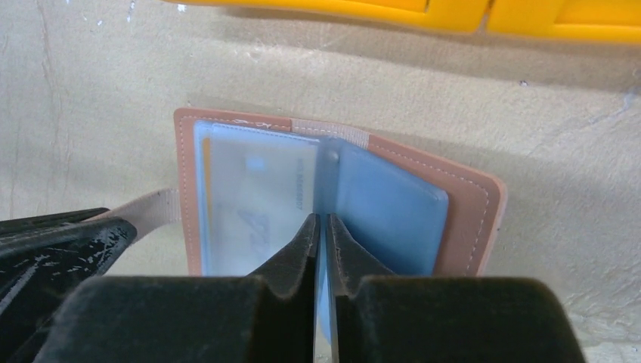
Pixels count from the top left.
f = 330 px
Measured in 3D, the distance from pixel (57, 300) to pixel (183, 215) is 0.065 m.
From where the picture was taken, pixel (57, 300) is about 0.126 m away.
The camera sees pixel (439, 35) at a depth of 0.125 m.
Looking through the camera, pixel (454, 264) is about 0.135 m away.
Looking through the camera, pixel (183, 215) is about 0.177 m away.
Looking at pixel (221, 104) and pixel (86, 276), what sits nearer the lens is pixel (86, 276).
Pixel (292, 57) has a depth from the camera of 0.145 m.
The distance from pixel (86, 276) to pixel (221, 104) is 0.095 m.
